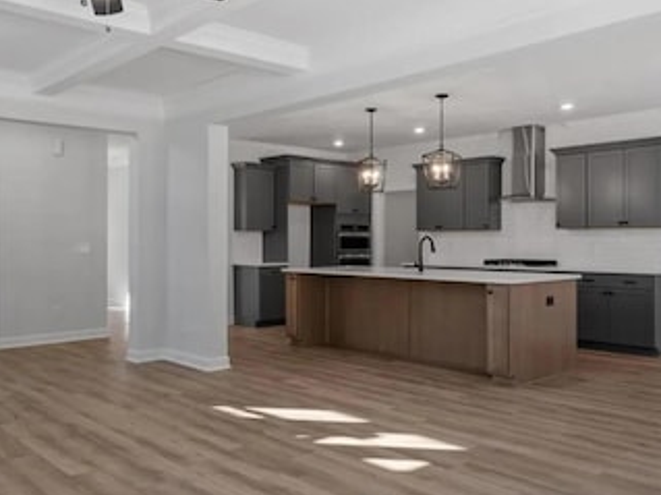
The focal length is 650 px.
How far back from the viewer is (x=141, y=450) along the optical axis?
3827 millimetres

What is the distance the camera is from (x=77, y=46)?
16.8 feet

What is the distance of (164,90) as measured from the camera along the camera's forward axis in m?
6.61

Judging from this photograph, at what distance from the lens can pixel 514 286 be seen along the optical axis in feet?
18.9

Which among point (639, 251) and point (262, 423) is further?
point (639, 251)

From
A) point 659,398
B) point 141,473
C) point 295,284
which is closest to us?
point 141,473

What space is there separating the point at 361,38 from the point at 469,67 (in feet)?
3.10

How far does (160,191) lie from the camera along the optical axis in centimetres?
702

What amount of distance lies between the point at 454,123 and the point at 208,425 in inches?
214

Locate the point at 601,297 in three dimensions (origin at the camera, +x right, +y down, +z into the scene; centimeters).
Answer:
(307, 57, 764)

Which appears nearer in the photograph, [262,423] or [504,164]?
[262,423]

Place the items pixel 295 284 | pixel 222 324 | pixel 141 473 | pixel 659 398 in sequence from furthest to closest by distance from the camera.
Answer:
pixel 295 284 > pixel 222 324 > pixel 659 398 > pixel 141 473

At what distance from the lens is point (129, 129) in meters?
6.79

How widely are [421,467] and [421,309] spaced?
3.12m

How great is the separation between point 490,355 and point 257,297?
450 centimetres

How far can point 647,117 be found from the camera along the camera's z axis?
7870mm

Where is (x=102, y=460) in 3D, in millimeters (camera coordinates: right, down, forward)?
(-1320, 1231, 3615)

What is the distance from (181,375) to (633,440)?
12.5 feet

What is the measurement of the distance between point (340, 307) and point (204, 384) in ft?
7.51

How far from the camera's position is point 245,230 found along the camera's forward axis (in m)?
9.73

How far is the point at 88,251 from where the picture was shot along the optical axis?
8381 millimetres

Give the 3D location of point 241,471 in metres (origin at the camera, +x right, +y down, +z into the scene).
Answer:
(-0.50, 1.23, 3.50)

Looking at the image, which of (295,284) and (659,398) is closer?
(659,398)
